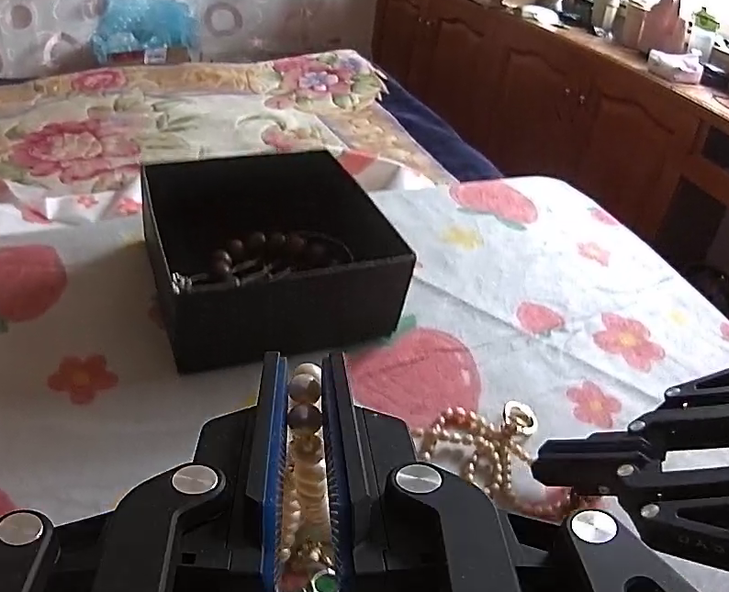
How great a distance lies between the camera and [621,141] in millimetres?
1370

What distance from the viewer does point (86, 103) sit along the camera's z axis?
1.134 metres

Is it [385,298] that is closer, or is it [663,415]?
[663,415]

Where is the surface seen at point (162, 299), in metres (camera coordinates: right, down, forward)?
(-0.108, 0.003, 0.292)

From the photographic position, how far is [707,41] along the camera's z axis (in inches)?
52.56

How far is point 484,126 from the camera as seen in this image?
6.024 ft

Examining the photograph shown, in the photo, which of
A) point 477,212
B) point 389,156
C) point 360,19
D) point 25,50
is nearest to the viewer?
point 477,212

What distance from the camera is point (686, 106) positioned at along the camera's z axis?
45.88 inches

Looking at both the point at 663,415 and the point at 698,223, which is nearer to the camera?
the point at 663,415

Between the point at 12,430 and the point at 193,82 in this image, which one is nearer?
the point at 12,430

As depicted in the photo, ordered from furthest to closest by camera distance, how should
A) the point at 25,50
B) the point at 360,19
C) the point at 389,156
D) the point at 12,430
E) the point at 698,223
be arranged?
1. the point at 360,19
2. the point at 25,50
3. the point at 698,223
4. the point at 389,156
5. the point at 12,430

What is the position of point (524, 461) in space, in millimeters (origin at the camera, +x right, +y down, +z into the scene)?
(83, 86, 274)

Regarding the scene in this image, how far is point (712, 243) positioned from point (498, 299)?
1586 millimetres

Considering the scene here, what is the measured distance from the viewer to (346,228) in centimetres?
36.2

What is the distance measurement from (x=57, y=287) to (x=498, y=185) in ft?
1.245

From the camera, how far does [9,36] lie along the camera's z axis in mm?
1568

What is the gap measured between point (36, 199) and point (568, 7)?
1752 millimetres

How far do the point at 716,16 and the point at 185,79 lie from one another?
1.605 metres

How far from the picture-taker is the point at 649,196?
1.333 m

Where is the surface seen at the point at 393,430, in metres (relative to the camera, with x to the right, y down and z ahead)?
(0.005, 0.024, 0.100)

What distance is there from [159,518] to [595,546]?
0.060 metres

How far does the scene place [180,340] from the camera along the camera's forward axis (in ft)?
0.858

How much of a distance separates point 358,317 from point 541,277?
16.6 cm
